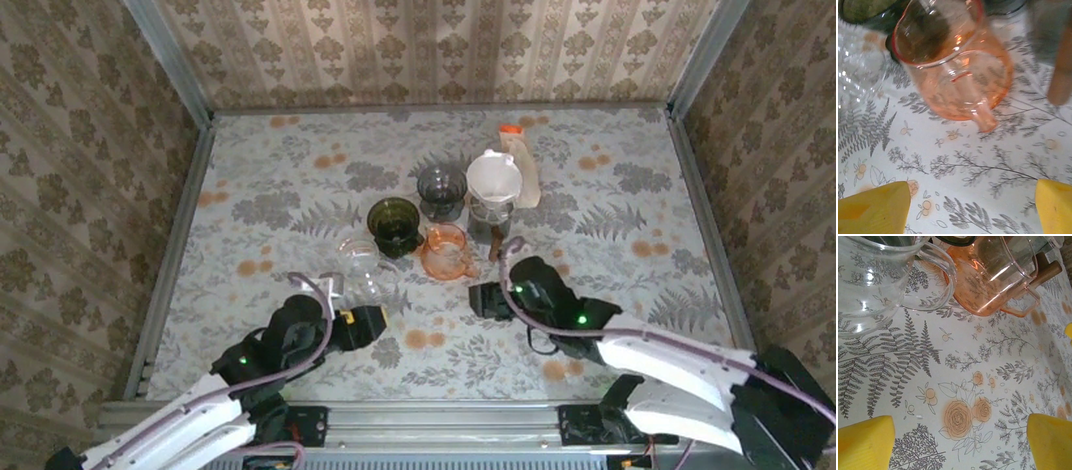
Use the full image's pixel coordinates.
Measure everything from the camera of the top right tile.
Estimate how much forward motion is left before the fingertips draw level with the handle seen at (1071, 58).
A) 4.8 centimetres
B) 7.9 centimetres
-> A
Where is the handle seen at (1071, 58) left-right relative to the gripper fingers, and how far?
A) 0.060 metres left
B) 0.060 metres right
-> B
